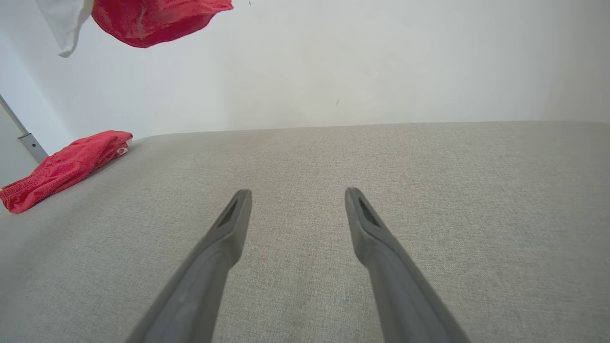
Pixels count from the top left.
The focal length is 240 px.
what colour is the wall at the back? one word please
white
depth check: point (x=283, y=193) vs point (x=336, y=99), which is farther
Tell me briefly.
That's point (x=336, y=99).
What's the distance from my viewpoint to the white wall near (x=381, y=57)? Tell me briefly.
The white wall near (x=381, y=57) sits about 521 millimeters away.
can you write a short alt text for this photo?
an open two-fingered gripper over a plain greyish-beige surface, with red fabric at the left and some red and white fabric at the top.
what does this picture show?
it shows two dark grey gripper fingers above a mostly empty flat surface, with a crumpled red cloth on the left and red and white material hanging into view at the top left.
